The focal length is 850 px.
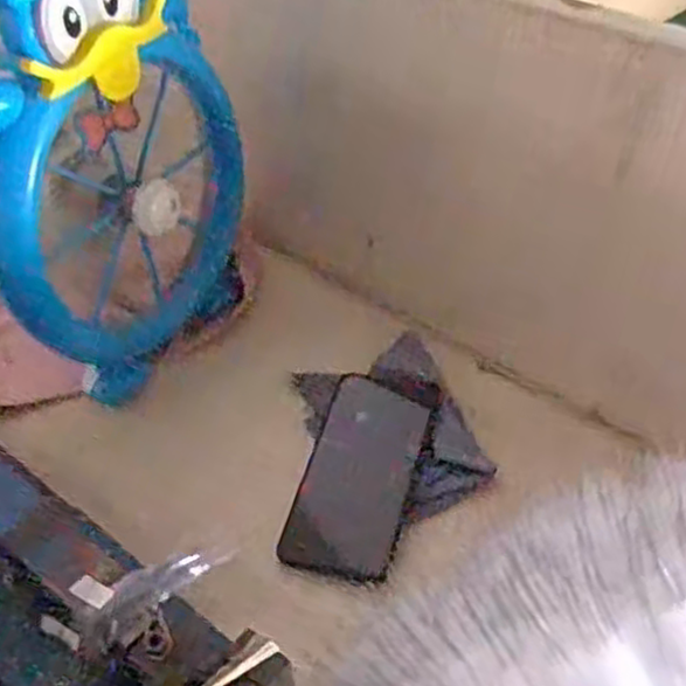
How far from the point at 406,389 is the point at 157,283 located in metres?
0.212

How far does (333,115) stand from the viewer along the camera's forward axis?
26.02 inches

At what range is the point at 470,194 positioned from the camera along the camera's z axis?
620mm

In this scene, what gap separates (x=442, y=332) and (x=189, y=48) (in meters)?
0.276

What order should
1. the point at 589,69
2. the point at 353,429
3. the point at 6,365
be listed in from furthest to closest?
the point at 6,365
the point at 353,429
the point at 589,69

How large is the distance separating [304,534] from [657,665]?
0.851 ft

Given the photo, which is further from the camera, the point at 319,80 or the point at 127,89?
the point at 319,80

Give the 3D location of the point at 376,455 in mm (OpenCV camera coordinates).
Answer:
(24, 79, 592)

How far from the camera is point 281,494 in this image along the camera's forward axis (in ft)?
1.917

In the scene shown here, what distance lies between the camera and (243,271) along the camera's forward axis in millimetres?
706

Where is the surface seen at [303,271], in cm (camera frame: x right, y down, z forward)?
(-3.4, -5.7, 71.2)

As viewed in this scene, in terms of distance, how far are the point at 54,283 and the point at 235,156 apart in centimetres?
17.9

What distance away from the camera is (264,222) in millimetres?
703

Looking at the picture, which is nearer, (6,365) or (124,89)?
(124,89)

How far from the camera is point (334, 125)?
0.665 meters

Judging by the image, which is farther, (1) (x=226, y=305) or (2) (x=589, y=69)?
(1) (x=226, y=305)

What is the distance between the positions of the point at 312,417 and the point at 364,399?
40 mm

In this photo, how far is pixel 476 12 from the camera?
544mm

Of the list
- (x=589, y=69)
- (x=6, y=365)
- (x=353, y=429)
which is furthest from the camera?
(x=6, y=365)

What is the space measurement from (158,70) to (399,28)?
0.544ft

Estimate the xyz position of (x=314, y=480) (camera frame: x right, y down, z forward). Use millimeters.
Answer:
(-20, 97, 589)

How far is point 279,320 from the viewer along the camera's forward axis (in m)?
0.710

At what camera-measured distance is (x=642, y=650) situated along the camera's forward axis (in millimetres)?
352
